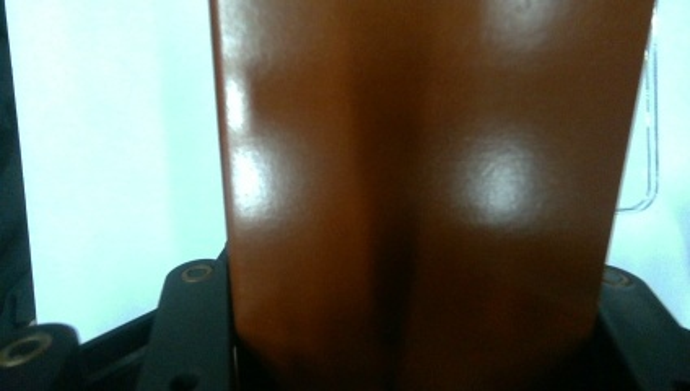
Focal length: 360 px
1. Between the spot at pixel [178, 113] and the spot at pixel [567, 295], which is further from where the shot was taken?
the spot at pixel [178, 113]
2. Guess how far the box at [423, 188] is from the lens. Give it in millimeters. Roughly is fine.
56mm
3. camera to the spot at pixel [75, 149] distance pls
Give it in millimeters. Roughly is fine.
213mm
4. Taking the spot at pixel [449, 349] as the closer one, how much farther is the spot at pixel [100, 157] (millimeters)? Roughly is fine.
151mm
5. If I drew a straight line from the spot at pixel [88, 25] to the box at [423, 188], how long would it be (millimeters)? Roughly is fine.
248mm
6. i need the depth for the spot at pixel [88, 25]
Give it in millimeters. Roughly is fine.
210mm
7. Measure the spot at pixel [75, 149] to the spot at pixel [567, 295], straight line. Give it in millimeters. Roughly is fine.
257mm
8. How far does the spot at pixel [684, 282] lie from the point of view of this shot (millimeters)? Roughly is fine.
239mm
